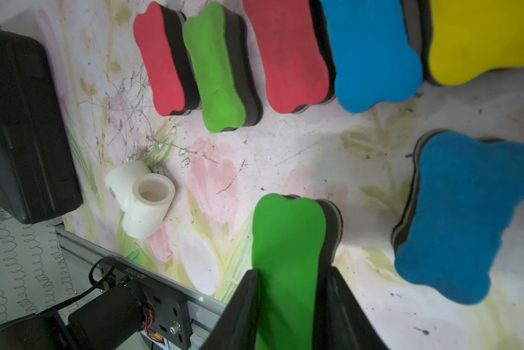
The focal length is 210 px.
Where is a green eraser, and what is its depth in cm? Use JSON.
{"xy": [215, 35], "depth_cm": 12.5}
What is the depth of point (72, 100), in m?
0.275
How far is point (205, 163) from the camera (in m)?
0.183
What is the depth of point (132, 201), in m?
0.180
